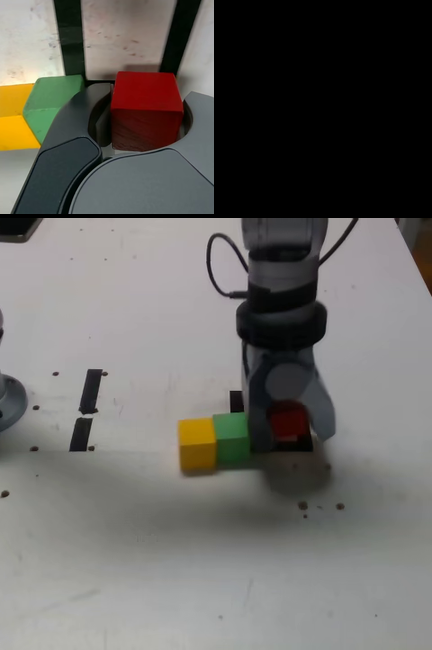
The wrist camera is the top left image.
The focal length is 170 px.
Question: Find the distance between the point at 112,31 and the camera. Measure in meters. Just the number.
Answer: 0.12

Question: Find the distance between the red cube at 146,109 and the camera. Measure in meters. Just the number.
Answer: 0.09

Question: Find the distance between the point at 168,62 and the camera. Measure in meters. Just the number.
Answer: 0.14

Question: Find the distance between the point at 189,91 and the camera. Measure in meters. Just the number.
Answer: 0.16

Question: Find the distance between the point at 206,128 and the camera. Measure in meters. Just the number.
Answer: 0.07

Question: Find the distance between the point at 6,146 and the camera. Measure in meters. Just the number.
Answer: 0.15

